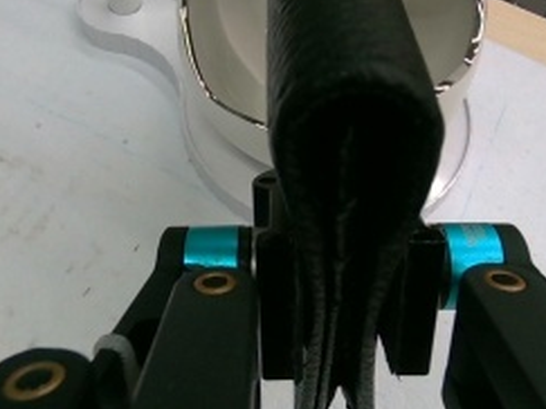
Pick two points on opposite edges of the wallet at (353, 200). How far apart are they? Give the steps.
Physical size ≈ 1.9 cm
Opposite edges: (284, 200), (425, 200)
Size in pixels = 425 - 284 = 141 px
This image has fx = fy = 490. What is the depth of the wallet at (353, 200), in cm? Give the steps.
Distance = focal length × physical size / size in pixels = 490 × 1.9 / 141 = 6.6 cm
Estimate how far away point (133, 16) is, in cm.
29.9
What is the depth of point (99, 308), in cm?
22.9
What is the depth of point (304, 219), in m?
0.07
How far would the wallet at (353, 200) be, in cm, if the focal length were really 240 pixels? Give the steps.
Distance = focal length × physical size / size in pixels = 240 × 1.9 / 141 = 3.2 cm
